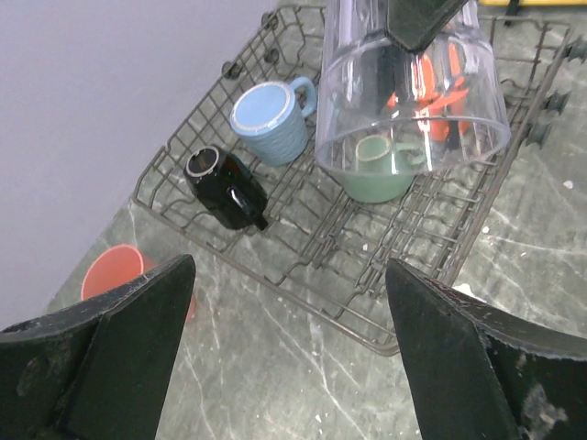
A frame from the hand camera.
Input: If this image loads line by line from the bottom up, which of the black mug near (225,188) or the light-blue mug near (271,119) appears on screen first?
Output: The black mug.
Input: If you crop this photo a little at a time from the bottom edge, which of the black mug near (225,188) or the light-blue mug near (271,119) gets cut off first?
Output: The black mug.
